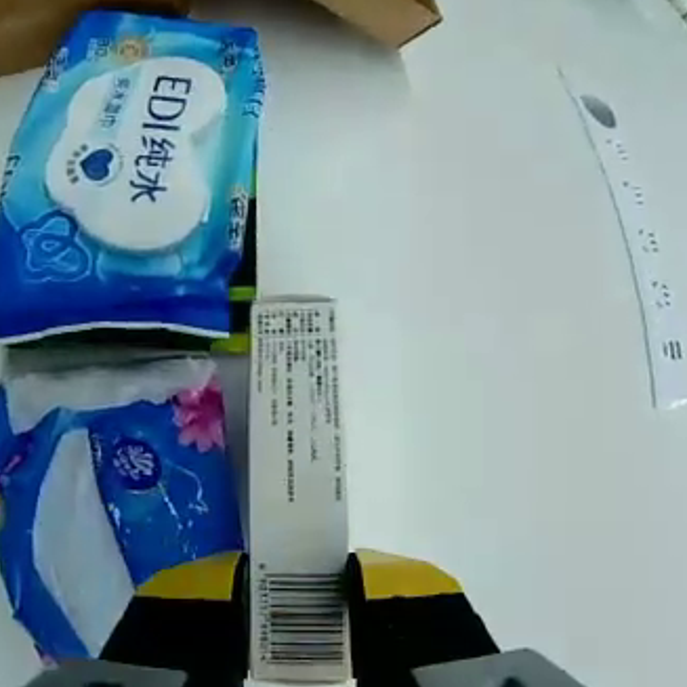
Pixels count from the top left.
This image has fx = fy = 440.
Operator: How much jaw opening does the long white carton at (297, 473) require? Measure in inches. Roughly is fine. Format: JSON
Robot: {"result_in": 1}
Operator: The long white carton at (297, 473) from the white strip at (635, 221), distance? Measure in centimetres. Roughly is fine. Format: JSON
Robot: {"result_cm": 32}
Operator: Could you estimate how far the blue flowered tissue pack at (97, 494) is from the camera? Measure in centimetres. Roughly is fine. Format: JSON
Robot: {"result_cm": 13}
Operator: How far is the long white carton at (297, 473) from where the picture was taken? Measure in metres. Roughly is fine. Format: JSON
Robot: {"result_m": 0.12}
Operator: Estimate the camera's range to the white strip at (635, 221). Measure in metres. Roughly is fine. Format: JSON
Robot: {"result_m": 0.25}
